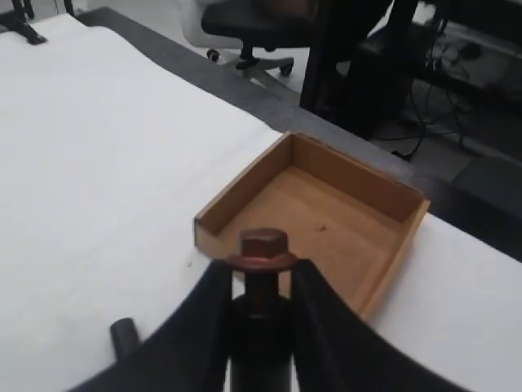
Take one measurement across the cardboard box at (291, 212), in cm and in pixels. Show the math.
True size ~ 15.6 cm
Edges: (231, 183), (398, 266)
Apparent size = sqrt((398 - 231)**2 + (266 - 183)**2) = 186 px
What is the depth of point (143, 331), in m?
0.30
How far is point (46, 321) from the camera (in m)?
0.30
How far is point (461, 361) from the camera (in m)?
0.31
